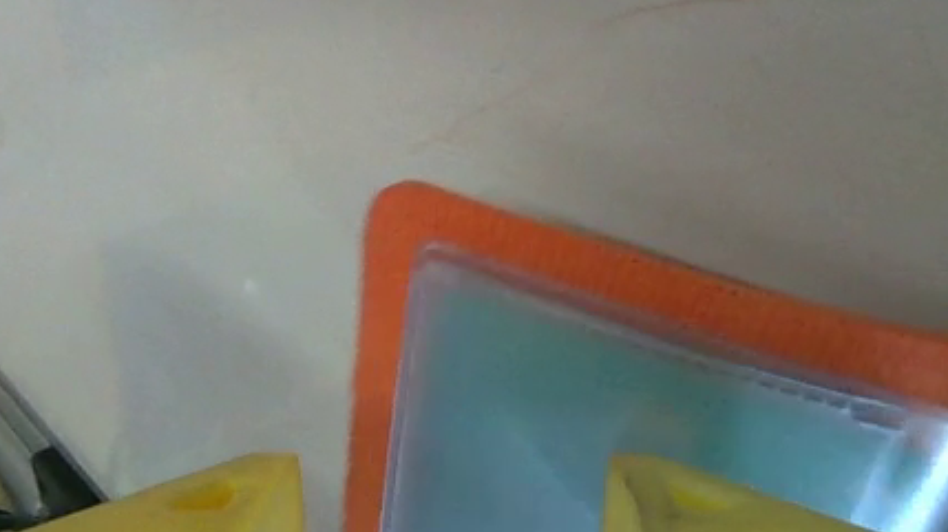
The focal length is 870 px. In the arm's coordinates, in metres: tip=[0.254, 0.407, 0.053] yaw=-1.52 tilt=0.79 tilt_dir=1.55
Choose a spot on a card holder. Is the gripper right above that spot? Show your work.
Card holder: pixel (666, 283)
Where the gripper would land: (638, 358)
Offset right in the image ≈ 0.001 m
Offset up in the image ≈ 0.010 m
Image right, in the arm's axes = (cos(yaw), sin(yaw)) = (cos(-1.52), sin(-1.52)) = (0.051, -0.999)
Image up, in the arm's axes = (-sin(yaw), cos(yaw)) = (0.999, 0.051)
Move = offset right × image right + offset up × image up = 0.001 × (0.051, -0.999) + 0.010 × (0.999, 0.051) = (0.010, 0.000) m
New position = tip + move = (0.254, 0.407) + (0.010, 0.000) = (0.264, 0.407) m
Length of the move = √(0.010² + 0.000²) = 0.010 m
Lined up (within 0.02 m)? 0.010 < 0.02, so yes
